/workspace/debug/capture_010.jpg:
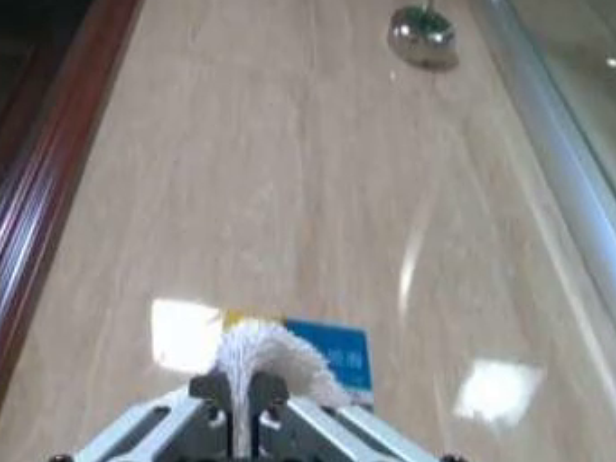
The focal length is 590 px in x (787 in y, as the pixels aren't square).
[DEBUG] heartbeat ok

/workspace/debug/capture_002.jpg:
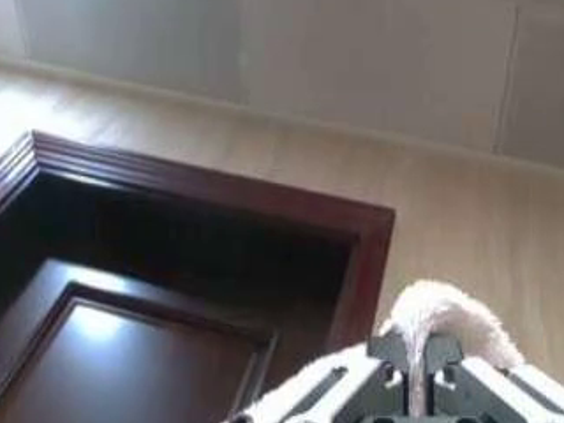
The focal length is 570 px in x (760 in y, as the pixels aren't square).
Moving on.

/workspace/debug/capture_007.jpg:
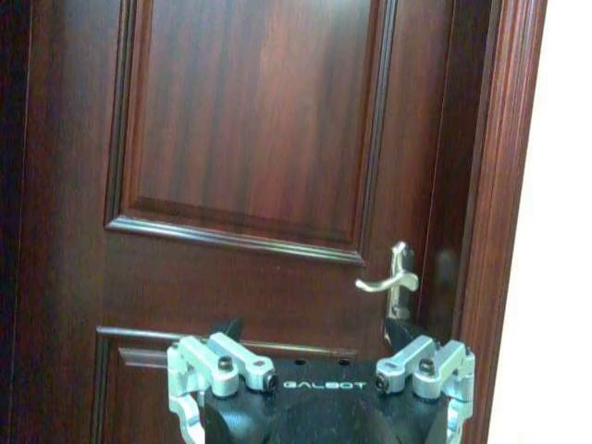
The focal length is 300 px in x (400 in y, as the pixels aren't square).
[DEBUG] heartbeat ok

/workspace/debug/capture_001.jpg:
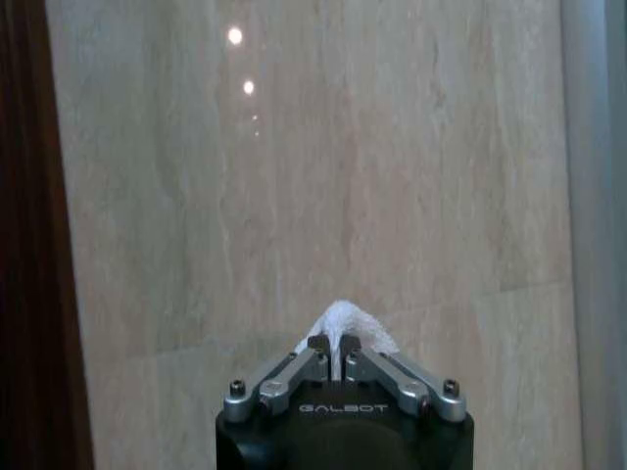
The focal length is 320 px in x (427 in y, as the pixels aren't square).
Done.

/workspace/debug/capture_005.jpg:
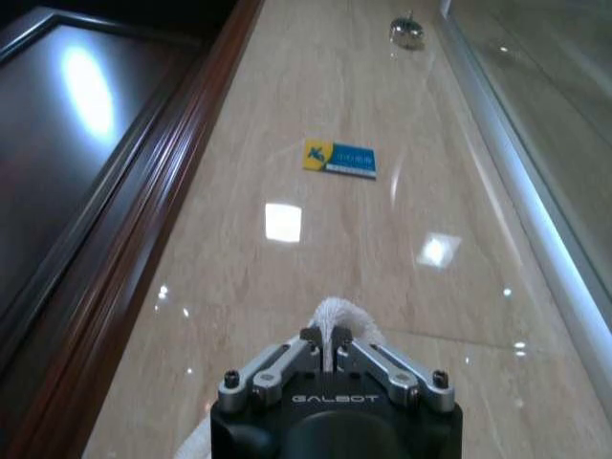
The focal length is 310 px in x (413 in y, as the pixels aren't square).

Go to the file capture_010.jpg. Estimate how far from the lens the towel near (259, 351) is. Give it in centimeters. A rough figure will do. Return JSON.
{"value_cm": 22}
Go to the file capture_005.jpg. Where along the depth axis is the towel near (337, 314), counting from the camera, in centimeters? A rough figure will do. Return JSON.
{"value_cm": 20}
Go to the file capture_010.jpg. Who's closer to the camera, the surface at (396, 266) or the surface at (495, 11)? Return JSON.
{"value": "surface at (396, 266)"}
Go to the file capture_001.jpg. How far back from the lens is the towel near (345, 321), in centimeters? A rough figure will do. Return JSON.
{"value_cm": 22}
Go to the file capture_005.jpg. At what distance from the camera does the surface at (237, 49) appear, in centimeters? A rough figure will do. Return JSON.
{"value_cm": 69}
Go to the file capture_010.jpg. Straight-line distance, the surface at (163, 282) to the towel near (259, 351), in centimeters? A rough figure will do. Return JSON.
{"value_cm": 32}
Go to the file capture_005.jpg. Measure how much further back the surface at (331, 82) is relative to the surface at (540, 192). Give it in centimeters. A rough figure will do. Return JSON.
{"value_cm": 21}
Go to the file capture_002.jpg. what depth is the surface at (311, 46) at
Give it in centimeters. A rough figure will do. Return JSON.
{"value_cm": 132}
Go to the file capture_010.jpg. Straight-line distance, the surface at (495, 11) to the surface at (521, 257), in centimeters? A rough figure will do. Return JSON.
{"value_cm": 39}
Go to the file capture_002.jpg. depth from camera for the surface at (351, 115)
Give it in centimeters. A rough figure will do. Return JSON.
{"value_cm": 137}
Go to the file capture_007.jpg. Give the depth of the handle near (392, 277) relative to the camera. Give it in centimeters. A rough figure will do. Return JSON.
{"value_cm": 54}
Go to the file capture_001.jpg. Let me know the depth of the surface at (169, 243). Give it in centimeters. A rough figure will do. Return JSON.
{"value_cm": 33}
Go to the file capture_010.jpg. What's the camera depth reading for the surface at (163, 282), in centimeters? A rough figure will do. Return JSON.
{"value_cm": 52}
